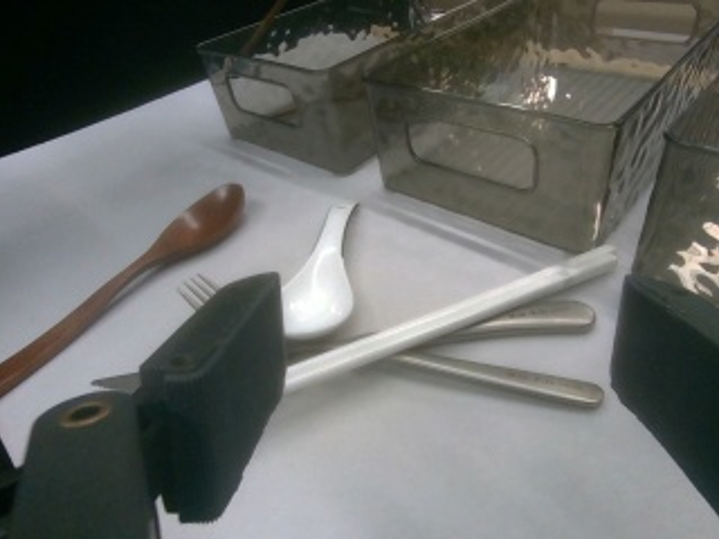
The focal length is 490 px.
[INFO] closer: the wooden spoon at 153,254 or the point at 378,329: The point at 378,329
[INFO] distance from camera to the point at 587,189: 22.5 cm
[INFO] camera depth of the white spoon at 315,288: 25.3 cm
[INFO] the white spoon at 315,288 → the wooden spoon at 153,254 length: 11.0 cm
